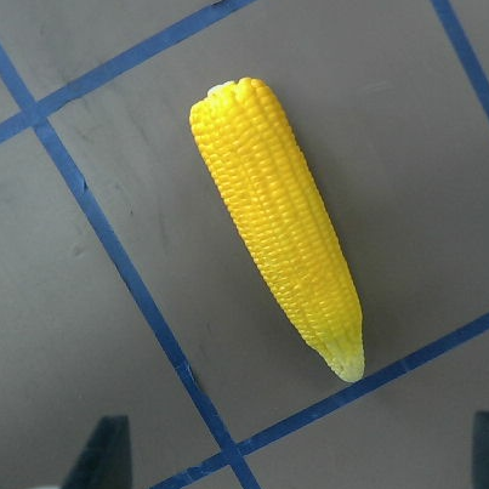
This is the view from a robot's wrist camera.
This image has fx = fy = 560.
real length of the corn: 18.3 cm
